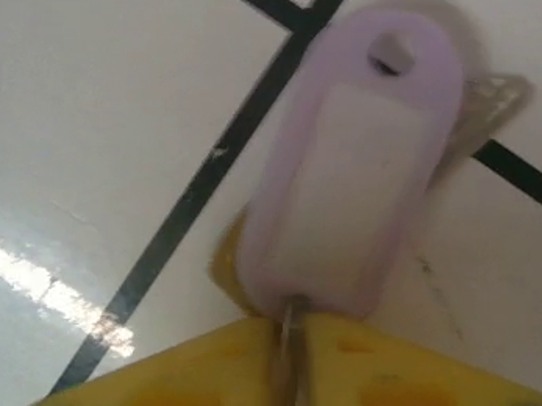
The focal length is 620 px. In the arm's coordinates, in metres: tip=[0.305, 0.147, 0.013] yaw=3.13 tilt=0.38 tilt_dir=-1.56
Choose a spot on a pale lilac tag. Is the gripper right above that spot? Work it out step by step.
Pale lilac tag: at (352, 169)
Going straight down, the gripper lands at: (289, 338)
Gap right in the image ~ 0.010 m
Gap up in the image ~ 0.027 m
Image right, in the arm's axes = (cos(yaw), sin(yaw)) = (cos(3.13), sin(3.13)) = (-1.000, 0.012)
Image up, in the arm's axes = (-sin(yaw), cos(yaw)) = (-0.012, -1.000)
Move = gap right * image right + gap up * image up = 0.010 * (-1.000, 0.012) + 0.027 * (-0.012, -1.000) = (-0.010, -0.027) m
New position = tip + move = (0.305, 0.147) + (-0.010, -0.027) = (0.295, 0.120) m
Distance to move = sqrt((-0.010)**2 + (-0.027)**2) = 0.029 m
Lined up (within 0.02 m)? 0.029 >= 0.02, so no
